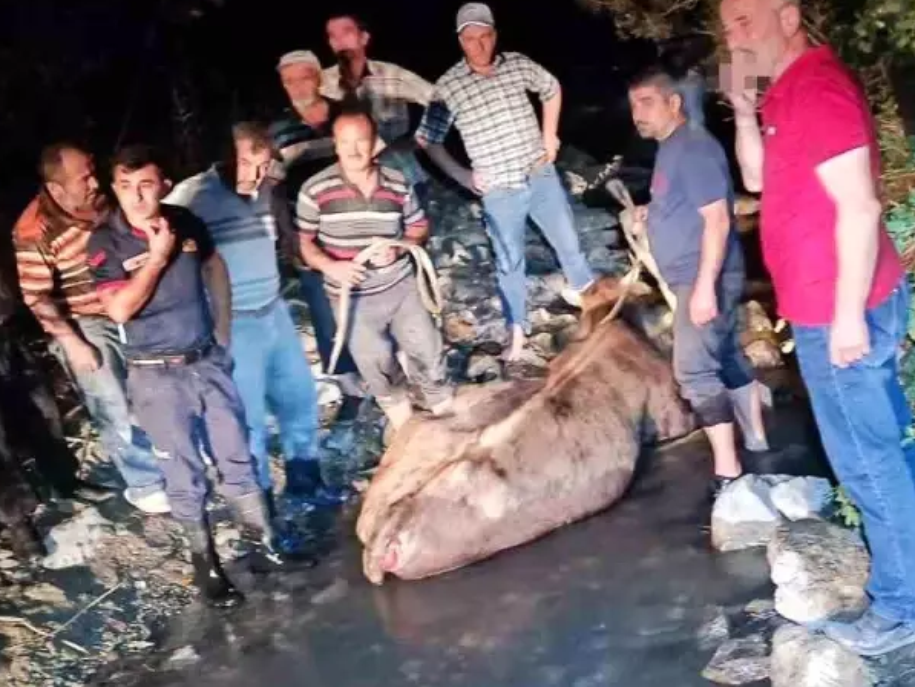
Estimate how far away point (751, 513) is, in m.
4.61
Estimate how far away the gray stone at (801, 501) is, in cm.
454.7
